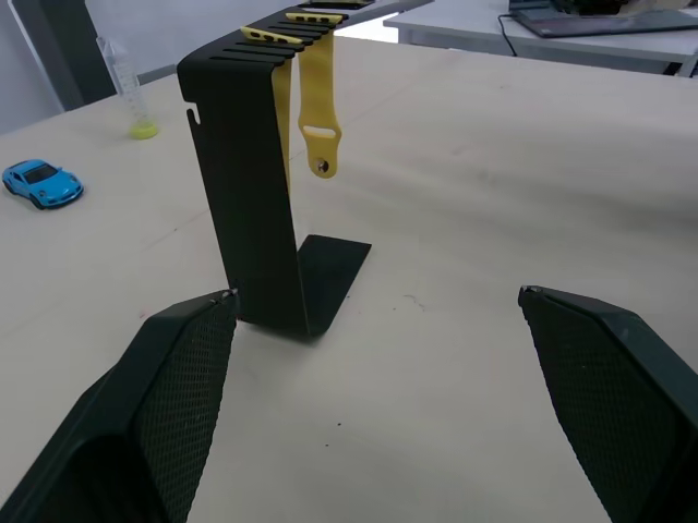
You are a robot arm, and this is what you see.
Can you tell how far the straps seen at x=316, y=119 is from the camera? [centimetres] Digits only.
25.6
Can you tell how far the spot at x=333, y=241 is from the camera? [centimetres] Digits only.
35.1
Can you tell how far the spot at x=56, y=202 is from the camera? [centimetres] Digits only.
42.0
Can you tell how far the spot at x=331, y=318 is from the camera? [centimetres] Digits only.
28.4
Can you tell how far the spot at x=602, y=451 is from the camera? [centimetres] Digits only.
7.1
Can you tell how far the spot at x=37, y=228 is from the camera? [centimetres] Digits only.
40.5
